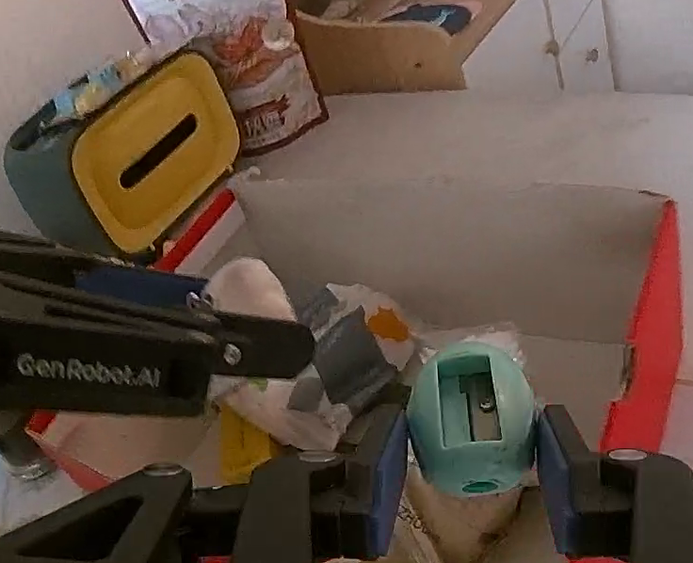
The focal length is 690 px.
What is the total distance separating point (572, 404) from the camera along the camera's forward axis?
1.194 ft

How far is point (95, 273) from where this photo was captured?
0.742 feet

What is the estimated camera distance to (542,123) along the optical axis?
58.4 centimetres

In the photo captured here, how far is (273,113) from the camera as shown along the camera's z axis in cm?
69.1

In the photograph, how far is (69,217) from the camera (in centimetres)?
58.5

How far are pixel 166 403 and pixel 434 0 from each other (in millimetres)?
787

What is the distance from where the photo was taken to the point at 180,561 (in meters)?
0.081

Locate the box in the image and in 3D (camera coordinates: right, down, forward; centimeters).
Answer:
[652,286], at (12.4, 0.3, 26.9)

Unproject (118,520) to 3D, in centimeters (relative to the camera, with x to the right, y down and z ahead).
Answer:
(-3.0, 3.0, 8.4)

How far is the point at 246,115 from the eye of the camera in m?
0.688

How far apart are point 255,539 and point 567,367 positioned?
0.335 m

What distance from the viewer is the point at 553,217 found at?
34.5 cm

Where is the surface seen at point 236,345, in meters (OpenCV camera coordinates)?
(-0.030, 0.017, 0.190)

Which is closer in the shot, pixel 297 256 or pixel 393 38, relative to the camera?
pixel 297 256

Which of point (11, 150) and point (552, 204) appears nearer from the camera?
point (552, 204)

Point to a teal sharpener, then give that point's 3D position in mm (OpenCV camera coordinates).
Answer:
[472,413], at (25, 27, 140)

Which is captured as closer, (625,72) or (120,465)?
(120,465)

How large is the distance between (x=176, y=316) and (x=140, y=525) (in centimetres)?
10.2

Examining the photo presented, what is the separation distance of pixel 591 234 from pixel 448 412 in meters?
0.228
